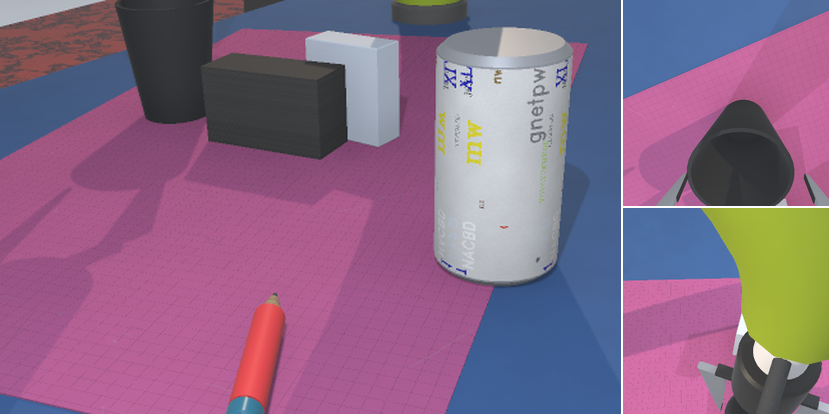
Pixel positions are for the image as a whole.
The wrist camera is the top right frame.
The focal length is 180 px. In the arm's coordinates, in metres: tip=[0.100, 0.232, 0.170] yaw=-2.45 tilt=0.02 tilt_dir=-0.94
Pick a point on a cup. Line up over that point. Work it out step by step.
Cup: pixel (741, 160)
Spot straight below the gripper: (747, 116)
Error right in the picture ≈ -0.006 m
Error up in the picture ≈ -0.038 m
Picture right, in the arm's axes = (cos(yaw), sin(yaw)) = (cos(-2.45), sin(-2.45)) = (-0.770, -0.638)
Picture up, in the arm's axes = (-sin(yaw), cos(yaw)) = (0.638, -0.770)
Move = error right × picture right + error up × picture up = -0.006 × (-0.770, -0.638) + (-0.038) × (0.638, -0.770) = (-0.020, 0.033) m
New position = tip + move = (0.100, 0.232) + (-0.020, 0.033) = (0.080, 0.265) m
Distance to move = √((-0.020)² + 0.033²) = 0.039 m
Already lined up (within 0.02 m)? 0.039 ≥ 0.02, so no
